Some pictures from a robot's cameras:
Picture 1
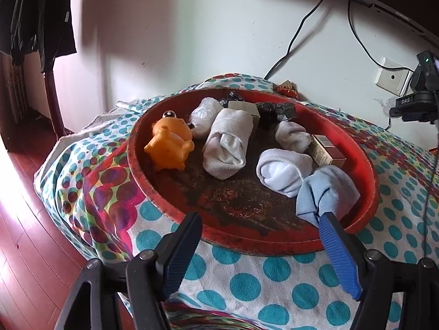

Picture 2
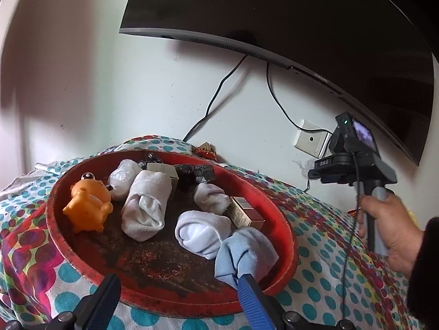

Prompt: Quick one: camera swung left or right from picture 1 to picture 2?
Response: right

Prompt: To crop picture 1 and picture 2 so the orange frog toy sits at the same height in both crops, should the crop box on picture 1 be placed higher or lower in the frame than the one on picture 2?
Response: higher

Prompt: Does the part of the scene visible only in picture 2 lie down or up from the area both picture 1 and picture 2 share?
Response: up

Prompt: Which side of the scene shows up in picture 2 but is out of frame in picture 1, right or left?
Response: right

